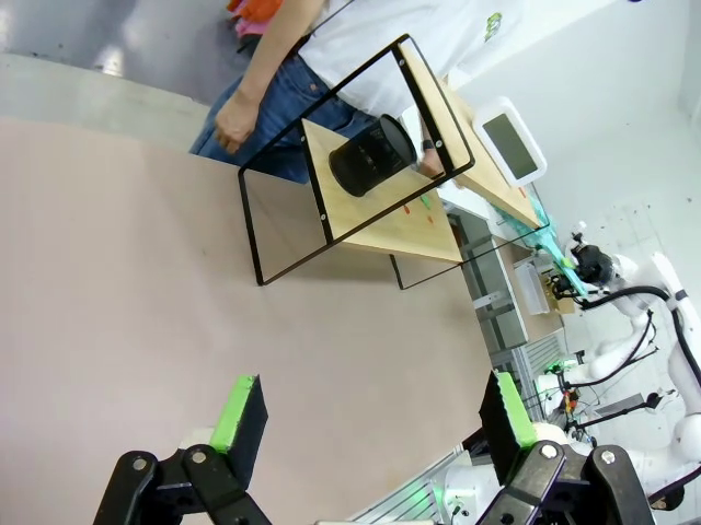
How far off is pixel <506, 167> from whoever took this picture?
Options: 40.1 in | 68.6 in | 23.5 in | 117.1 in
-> 23.5 in
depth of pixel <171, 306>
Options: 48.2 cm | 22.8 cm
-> 48.2 cm
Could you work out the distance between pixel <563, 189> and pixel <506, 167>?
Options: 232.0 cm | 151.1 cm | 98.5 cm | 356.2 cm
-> 356.2 cm
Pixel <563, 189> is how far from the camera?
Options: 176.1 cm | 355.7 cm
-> 355.7 cm
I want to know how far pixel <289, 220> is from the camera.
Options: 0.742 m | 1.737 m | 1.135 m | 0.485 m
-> 0.742 m
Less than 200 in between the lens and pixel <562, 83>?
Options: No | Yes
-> Yes
